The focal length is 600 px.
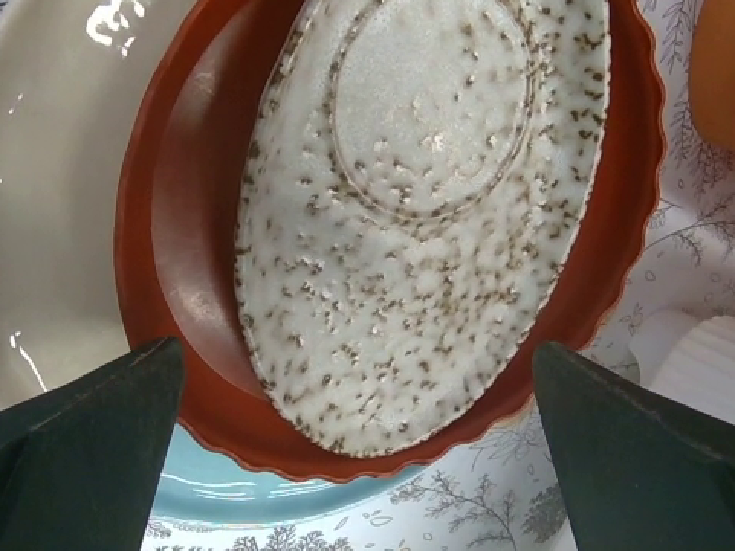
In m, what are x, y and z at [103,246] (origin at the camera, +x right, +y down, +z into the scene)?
(-0.066, -0.007, 0.149)

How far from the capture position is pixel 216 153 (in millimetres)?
150

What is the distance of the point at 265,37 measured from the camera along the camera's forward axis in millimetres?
145

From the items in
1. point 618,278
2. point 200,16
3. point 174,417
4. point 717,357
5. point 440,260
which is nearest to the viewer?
point 200,16

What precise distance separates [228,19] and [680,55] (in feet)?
0.59

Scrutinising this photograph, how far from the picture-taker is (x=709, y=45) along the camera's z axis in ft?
0.73

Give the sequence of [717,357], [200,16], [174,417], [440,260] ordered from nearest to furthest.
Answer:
[200,16] < [174,417] < [440,260] < [717,357]

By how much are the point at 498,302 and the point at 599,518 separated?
105 millimetres

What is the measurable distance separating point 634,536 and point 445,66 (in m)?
0.12

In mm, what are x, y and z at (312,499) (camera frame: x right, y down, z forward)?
(-20, 81, 216)

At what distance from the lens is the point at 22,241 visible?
137 mm

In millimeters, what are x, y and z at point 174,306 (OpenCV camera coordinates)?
(-51, 8, 158)

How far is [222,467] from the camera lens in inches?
7.72

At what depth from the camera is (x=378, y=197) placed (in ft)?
0.55

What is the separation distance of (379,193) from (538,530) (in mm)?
249

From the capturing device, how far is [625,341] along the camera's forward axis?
0.966ft

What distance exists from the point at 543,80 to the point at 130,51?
11.3 cm

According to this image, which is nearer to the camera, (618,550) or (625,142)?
(618,550)

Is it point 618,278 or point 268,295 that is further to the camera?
point 618,278

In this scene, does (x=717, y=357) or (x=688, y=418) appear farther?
(x=717, y=357)

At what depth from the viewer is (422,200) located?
177mm

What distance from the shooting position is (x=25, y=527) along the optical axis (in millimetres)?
81

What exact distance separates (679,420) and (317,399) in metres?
0.12
